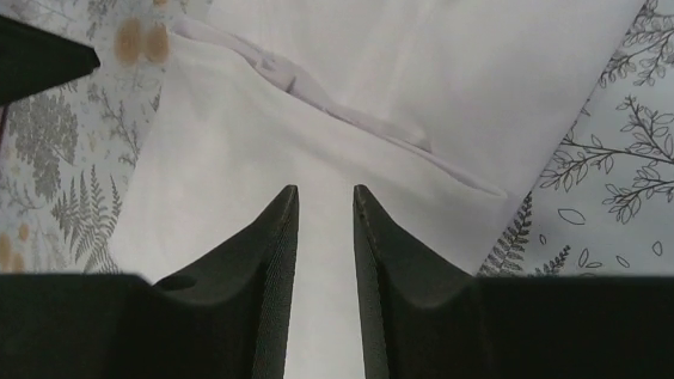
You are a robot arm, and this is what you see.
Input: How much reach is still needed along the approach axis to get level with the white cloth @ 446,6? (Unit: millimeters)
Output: 109 mm
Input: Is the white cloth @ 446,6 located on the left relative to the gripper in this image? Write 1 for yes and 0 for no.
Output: 0
